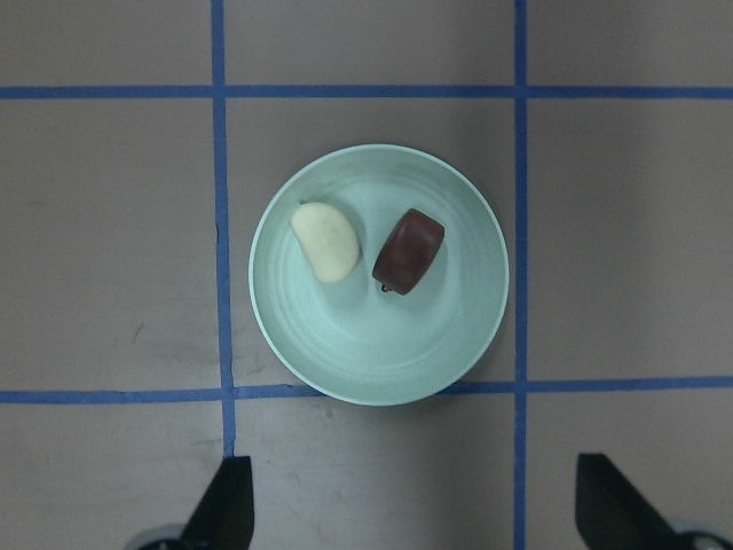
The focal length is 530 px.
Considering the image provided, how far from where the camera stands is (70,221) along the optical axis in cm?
42.2

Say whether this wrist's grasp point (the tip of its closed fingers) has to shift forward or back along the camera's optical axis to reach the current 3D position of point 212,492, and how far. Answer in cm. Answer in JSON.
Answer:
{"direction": "back", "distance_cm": 3.5}

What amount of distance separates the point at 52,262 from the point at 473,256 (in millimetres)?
339

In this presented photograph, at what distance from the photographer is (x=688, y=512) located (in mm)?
456

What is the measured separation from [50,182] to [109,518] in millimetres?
278

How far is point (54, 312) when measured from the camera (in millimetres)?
426

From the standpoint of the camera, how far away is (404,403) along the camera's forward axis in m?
0.442

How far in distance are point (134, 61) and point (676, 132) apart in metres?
0.443

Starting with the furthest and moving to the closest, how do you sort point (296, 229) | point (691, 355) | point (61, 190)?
1. point (691, 355)
2. point (61, 190)
3. point (296, 229)

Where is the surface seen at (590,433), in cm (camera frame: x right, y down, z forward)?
(18.6, 13.6, 44.9)

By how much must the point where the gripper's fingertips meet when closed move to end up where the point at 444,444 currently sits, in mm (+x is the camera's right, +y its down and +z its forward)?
(50, 84, 285)

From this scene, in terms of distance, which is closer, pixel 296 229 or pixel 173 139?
pixel 296 229

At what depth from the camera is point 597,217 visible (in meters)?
0.439

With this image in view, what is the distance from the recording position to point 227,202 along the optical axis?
0.427m

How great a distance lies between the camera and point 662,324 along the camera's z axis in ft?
1.465

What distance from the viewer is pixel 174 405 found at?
43.4 cm

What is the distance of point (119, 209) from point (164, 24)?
150 millimetres

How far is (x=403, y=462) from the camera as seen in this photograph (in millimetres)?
445

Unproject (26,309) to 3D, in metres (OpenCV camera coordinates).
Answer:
(-0.277, 0.029, 0.425)

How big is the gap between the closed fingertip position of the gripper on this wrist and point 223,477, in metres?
0.057

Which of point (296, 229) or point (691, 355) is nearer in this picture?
point (296, 229)

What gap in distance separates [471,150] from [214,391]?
28.8 centimetres

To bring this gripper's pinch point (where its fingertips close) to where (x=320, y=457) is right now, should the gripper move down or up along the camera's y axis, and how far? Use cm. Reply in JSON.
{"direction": "down", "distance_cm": 9.5}

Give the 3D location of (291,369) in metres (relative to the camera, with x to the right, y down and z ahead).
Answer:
(-0.062, 0.074, 0.411)

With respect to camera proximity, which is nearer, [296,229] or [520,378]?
[296,229]

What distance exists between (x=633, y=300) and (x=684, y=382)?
8.4cm

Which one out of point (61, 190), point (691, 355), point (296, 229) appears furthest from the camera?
point (691, 355)
